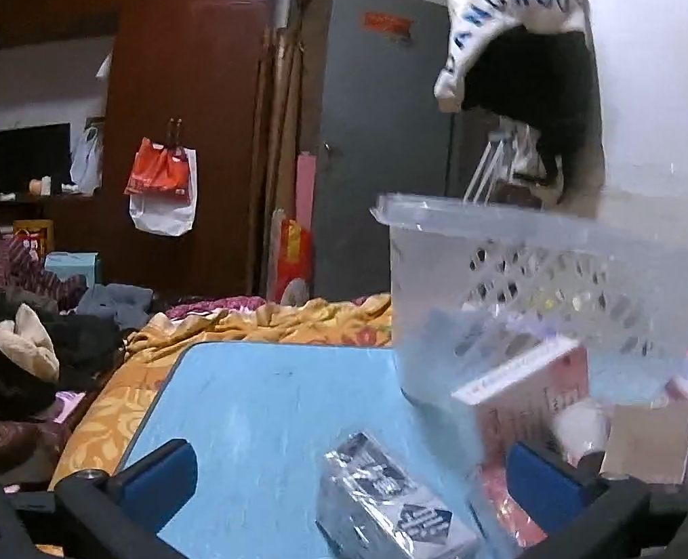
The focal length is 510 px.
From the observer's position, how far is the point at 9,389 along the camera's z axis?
70.5 cm

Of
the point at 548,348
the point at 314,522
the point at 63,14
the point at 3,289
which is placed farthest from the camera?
the point at 63,14

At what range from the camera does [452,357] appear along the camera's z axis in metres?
0.307

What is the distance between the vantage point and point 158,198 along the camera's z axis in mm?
2317

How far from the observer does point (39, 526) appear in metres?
0.077

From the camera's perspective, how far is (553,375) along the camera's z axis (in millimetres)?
225

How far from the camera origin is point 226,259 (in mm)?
2461

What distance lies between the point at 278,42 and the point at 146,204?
1.180 m

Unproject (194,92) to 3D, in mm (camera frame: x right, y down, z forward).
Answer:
(-726, -926, 2287)

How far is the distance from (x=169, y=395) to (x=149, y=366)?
82.3cm

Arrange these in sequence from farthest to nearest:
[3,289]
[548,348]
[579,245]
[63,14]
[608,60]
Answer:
[63,14]
[608,60]
[3,289]
[579,245]
[548,348]

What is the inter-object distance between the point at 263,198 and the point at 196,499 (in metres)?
2.528

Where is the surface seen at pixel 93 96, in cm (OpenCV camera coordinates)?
(-148.0, -112.5, 262.4)

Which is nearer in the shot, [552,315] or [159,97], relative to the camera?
[552,315]

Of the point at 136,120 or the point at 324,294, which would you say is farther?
the point at 324,294

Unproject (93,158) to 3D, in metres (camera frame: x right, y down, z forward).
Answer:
(-1.393, -0.702, 2.534)

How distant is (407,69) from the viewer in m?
2.667

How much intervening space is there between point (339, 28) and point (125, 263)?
1699 millimetres

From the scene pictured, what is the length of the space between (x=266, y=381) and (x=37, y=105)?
3.134 metres

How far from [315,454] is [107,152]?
2.473 m

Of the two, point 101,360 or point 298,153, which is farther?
point 298,153

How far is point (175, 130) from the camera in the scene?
231.7 centimetres

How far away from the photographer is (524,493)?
0.385 feet
